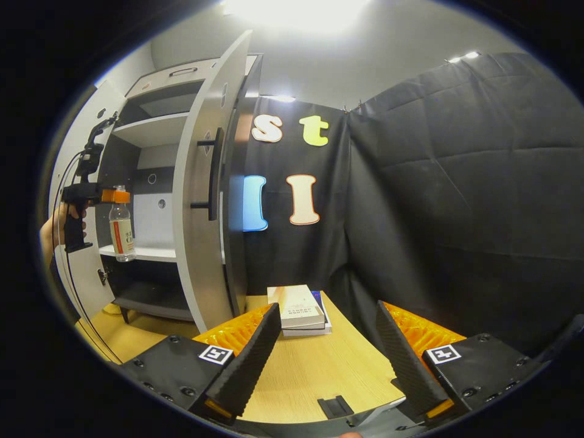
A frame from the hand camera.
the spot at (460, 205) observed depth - 48.7 centimetres
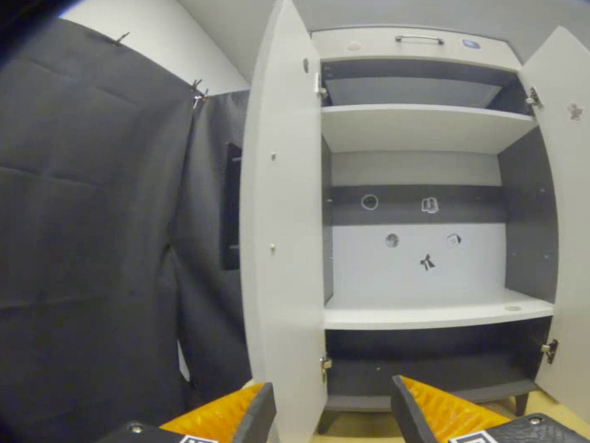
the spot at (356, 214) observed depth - 72.8 centimetres
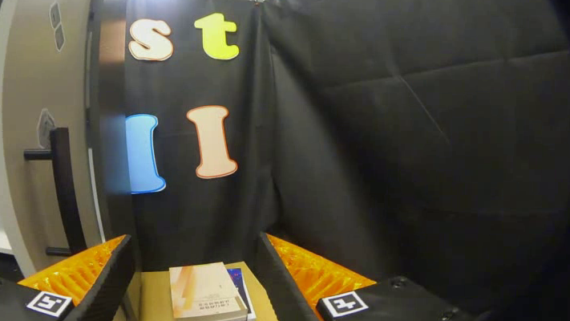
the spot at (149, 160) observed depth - 73.0 centimetres
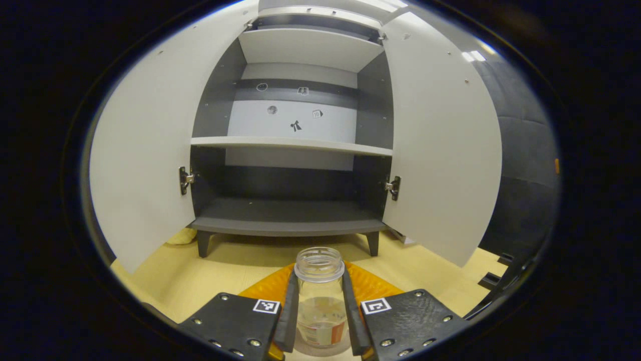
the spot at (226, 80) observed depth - 35.3 centimetres
